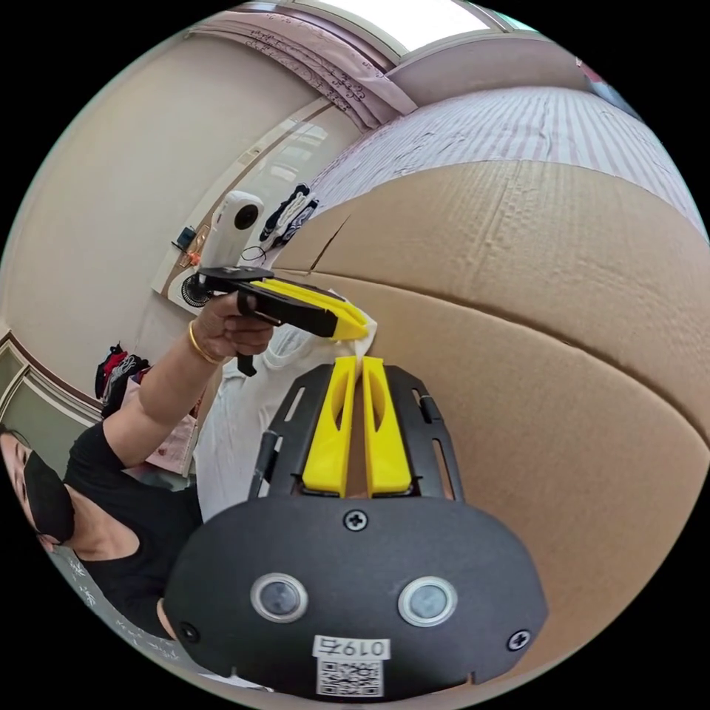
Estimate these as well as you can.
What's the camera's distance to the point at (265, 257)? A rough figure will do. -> Approximately 1.14m.
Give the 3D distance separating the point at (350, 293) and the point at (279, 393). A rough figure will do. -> Approximately 0.20m.
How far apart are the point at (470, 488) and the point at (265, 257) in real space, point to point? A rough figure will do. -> That's roughly 1.41m.
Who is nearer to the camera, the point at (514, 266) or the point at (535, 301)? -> That's the point at (535, 301).
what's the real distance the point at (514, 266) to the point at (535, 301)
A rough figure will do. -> I get 0.04m.
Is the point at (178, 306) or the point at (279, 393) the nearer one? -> The point at (279, 393) is nearer the lens.
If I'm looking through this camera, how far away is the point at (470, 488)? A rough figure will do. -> It's roughly 0.12m from the lens.
